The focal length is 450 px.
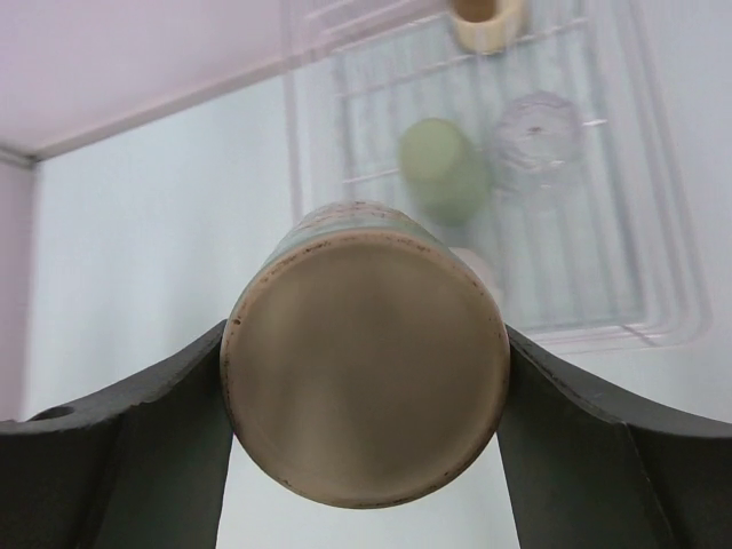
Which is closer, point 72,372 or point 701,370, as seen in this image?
point 701,370

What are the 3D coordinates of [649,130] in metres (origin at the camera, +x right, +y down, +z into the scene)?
(0.256, -0.135, 0.408)

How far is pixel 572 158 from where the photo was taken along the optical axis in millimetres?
335

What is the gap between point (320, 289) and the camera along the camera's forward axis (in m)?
0.106

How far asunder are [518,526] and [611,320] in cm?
34.3

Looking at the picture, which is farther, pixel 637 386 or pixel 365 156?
pixel 365 156

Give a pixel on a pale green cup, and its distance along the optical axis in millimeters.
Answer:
[445,170], 349 millimeters

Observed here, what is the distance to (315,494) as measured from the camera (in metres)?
0.118

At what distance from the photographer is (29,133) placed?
2.398 ft

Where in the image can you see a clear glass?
(538, 130)

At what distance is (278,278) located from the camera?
105 mm

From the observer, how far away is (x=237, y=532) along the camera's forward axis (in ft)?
1.703

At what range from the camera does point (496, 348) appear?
4.41 inches

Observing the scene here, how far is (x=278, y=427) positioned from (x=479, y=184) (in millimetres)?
334

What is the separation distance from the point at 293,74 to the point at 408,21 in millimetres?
160

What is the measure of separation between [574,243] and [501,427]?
346 mm

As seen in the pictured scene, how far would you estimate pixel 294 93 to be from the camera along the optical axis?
56.9 cm

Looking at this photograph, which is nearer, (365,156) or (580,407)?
(580,407)

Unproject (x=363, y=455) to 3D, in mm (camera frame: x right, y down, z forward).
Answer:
(-2, 47, 117)
